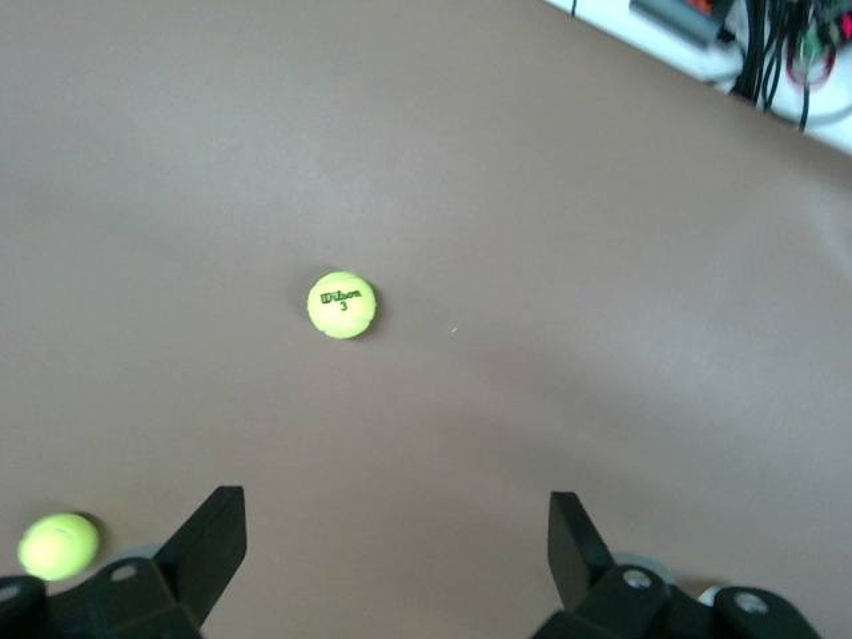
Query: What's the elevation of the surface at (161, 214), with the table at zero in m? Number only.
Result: 0.000
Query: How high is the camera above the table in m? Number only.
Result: 0.573
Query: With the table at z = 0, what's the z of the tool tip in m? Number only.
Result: 0.416
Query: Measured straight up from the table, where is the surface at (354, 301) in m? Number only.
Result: 0.056
